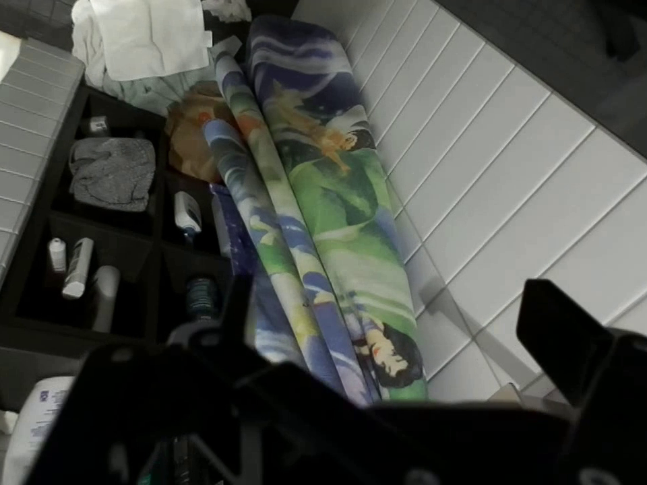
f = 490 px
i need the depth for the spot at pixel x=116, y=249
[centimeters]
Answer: 94.7 centimeters
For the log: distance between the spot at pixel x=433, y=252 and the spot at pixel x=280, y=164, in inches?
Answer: 10.6 inches
